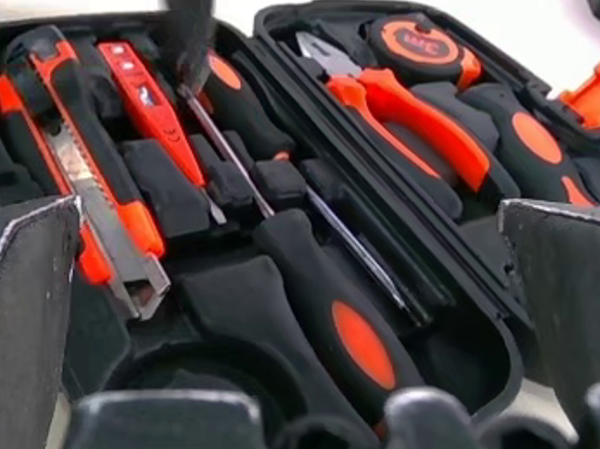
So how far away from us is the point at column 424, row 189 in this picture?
28.1 cm.
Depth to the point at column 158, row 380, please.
19.6 cm.
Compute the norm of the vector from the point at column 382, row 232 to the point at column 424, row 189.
3.1 cm.
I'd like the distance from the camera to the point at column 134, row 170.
25.3 cm.
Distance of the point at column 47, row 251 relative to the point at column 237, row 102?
21.9 cm.
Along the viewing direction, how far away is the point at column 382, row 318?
23.6 cm.
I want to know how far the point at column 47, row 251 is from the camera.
8.7 cm.
